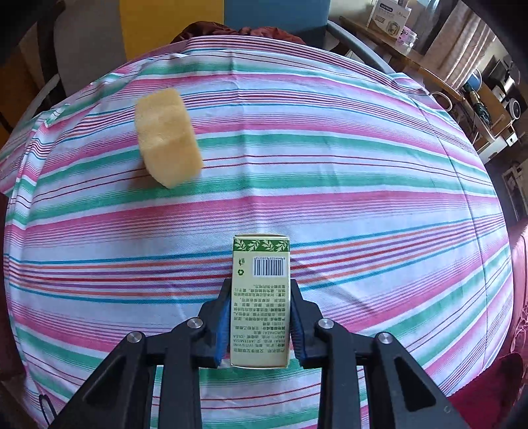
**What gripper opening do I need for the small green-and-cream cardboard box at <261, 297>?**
2.9 cm.

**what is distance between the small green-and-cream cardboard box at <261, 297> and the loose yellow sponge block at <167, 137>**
10.3 cm.

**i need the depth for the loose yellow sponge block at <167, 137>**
10.1 cm.

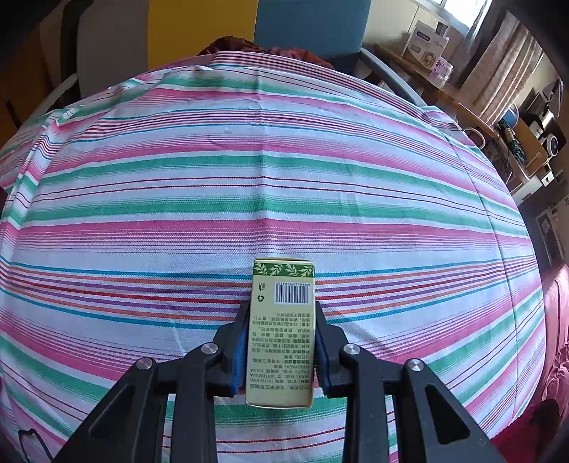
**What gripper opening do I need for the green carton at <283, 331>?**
3.0 cm.

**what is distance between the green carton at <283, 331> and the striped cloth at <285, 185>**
11.1 cm.

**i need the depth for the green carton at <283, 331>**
9.3 cm.

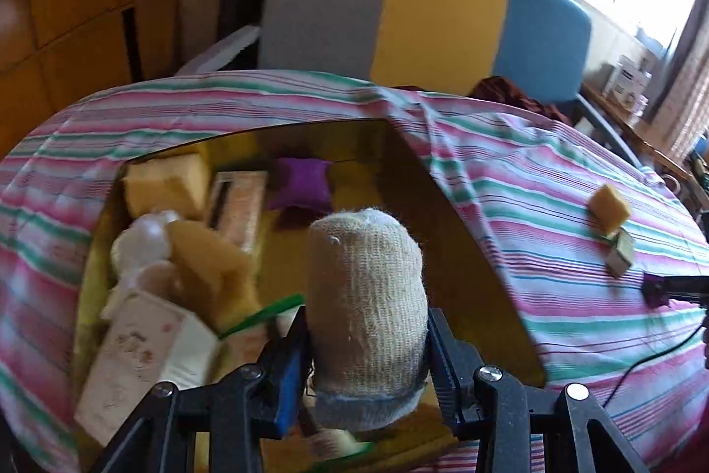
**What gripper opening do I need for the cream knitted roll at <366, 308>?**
4.1 cm.

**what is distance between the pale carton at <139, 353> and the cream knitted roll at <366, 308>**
12.9 cm.

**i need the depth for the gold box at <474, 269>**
20.4 cm.

